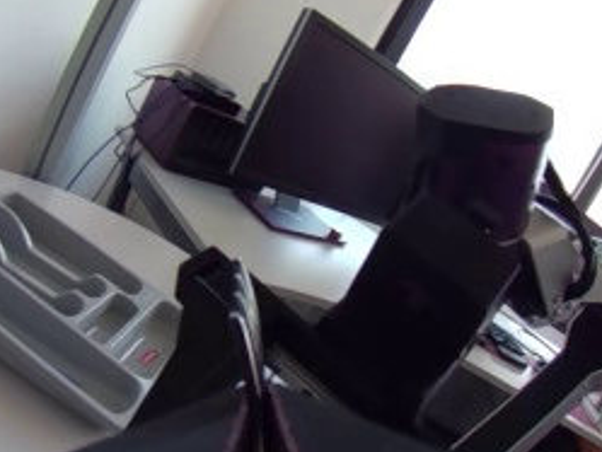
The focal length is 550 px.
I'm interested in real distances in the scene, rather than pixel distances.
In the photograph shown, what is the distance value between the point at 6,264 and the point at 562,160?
236.7cm

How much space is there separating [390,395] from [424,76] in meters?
2.321

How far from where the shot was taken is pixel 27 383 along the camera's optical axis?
515 mm

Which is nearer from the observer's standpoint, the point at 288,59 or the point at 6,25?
the point at 6,25

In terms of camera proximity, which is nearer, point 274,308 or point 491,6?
point 274,308

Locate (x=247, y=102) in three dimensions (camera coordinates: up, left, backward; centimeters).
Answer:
(51.4, 21.6, -223.5)

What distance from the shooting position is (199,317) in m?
0.190

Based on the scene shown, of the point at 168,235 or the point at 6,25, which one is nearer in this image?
the point at 6,25

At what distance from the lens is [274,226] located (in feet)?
4.836

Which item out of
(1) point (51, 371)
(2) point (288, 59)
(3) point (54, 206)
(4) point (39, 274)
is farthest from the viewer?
(2) point (288, 59)

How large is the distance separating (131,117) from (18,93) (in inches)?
19.69

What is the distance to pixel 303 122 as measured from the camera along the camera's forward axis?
54.41 inches

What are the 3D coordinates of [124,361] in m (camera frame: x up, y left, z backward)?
(-0.168, 0.219, -0.642)

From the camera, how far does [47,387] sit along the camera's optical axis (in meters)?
0.511

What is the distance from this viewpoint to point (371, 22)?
2.160 m

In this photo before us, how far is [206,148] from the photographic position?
4.820 ft

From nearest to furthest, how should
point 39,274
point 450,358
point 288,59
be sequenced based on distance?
point 450,358 < point 39,274 < point 288,59

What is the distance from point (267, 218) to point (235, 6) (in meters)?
1.137

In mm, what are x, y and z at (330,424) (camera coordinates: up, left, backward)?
(-29, -5, -78)

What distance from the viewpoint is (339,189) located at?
1.578 meters

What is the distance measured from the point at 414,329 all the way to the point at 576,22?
8.387 feet

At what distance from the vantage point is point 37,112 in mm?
1268

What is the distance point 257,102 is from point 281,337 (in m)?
1.154
